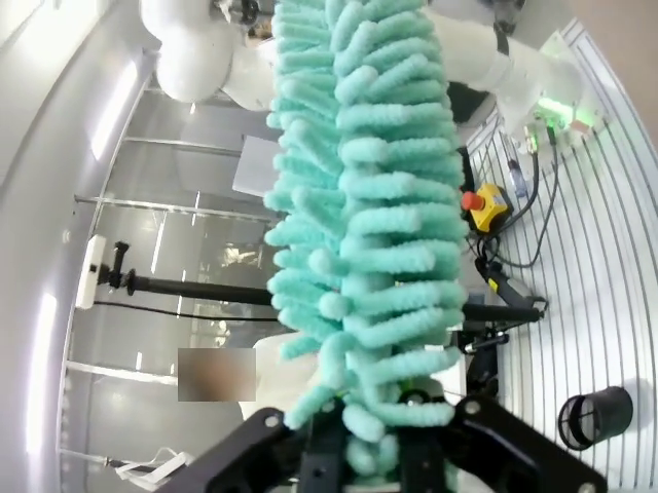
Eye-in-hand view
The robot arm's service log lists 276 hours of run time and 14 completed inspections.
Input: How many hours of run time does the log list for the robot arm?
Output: 276 hours
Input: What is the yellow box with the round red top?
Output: An emergency stop button
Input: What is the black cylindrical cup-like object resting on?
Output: It is resting on the white grooved surface.
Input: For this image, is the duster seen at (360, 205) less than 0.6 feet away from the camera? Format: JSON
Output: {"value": true}
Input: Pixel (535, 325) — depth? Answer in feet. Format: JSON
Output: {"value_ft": 1.8}
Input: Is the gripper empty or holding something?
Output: Holding something
